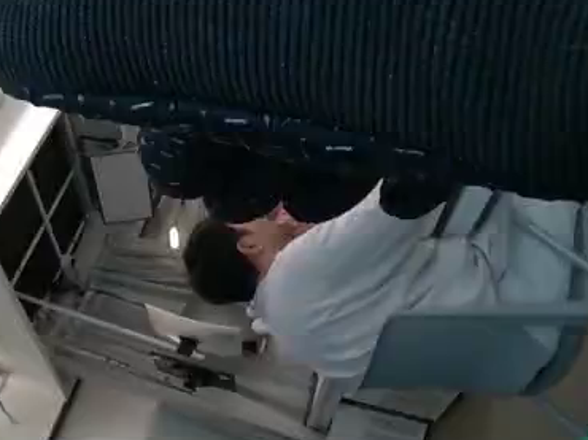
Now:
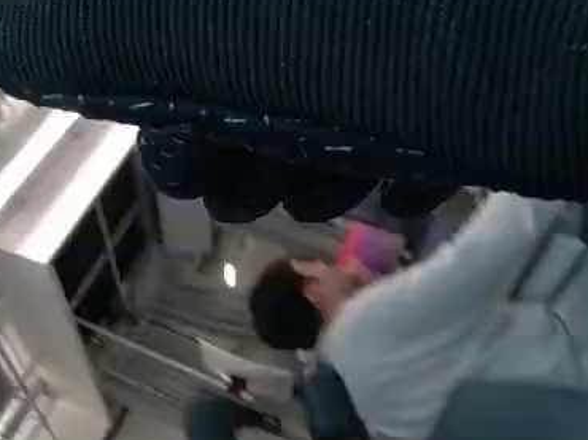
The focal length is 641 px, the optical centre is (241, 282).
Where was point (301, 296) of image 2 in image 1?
[235, 250]
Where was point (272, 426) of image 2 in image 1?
[225, 382]
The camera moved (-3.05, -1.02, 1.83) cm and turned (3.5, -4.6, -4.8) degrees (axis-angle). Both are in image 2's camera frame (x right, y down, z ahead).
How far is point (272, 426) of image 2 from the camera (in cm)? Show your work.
In image 1: (225, 382)
Lens distortion: small
Without the rotation = (225, 382) rotated by (-3.5, 4.6, 4.8) degrees = (266, 423)
Shift in x = 266 - 272 = -6 px, too small to triangulate
Estimated depth ≈ 398.9 cm
